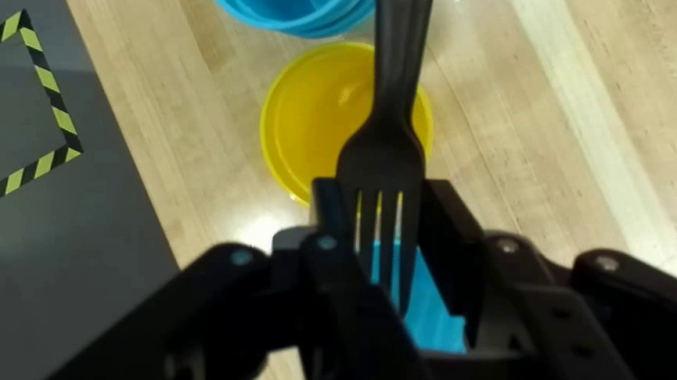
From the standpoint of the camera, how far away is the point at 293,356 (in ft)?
1.488

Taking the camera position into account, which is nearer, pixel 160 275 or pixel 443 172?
pixel 443 172

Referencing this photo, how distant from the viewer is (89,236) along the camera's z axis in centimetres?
170.6

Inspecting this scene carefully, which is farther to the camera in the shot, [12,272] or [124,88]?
[12,272]

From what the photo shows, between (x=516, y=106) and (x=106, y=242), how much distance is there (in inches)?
61.47

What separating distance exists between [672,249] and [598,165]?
0.210 ft

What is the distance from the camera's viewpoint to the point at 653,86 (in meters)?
0.355

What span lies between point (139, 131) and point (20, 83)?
5.030 ft

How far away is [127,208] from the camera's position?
1.645m

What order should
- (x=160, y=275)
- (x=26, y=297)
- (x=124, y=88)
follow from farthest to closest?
(x=26, y=297) > (x=160, y=275) > (x=124, y=88)

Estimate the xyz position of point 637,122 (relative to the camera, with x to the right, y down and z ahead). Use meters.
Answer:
(0.177, -0.041, 0.361)

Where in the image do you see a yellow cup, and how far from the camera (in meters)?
[308, 116], 0.304 meters

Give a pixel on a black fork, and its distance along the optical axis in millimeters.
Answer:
(383,157), 171 millimeters

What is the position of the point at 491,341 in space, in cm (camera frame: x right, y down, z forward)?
(3.0, 3.0, 12.1)

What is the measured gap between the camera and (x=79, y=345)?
1.773 meters

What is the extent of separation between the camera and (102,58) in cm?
45.5

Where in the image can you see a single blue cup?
(433, 313)

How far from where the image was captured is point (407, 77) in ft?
0.568

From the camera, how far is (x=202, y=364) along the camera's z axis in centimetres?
10.2

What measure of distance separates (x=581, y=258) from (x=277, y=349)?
6.8 cm
